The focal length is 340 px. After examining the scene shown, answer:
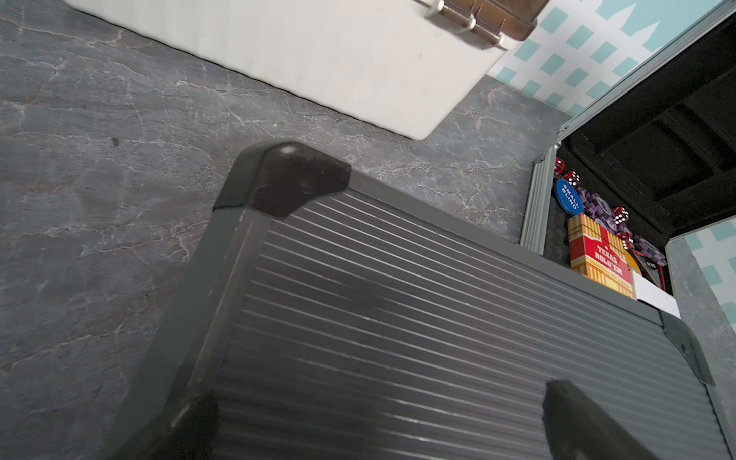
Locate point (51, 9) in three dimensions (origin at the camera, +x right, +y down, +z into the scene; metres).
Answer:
(-0.221, -0.144, 0.234)

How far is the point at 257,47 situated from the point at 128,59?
0.091 meters

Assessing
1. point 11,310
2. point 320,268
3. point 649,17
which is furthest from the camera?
point 649,17

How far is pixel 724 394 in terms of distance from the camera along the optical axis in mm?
409

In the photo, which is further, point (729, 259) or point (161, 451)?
point (729, 259)

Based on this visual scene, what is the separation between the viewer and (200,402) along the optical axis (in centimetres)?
9.3

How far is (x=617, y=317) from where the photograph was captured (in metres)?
0.213

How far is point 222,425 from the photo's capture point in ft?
0.338

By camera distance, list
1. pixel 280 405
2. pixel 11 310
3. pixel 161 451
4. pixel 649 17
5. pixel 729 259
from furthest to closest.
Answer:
pixel 729 259 > pixel 649 17 > pixel 11 310 > pixel 280 405 > pixel 161 451

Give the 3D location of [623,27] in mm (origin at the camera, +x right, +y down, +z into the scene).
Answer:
(386, -286, 484)

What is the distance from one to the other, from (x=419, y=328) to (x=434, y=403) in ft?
0.089

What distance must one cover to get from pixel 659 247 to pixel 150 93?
0.588 metres

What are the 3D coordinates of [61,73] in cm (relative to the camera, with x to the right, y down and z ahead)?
(-19.9, -9.6, 21.9)

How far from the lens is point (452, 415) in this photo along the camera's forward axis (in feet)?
0.451

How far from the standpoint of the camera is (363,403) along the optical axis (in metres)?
0.124

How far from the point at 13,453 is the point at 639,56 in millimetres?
784

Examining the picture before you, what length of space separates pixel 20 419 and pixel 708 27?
519mm

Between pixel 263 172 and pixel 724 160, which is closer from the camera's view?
pixel 263 172

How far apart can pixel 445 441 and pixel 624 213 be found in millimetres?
427

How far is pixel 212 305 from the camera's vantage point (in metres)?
0.112

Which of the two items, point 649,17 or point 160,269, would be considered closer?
point 160,269

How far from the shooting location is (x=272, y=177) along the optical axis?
0.140 metres

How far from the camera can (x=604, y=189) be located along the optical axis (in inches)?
16.78
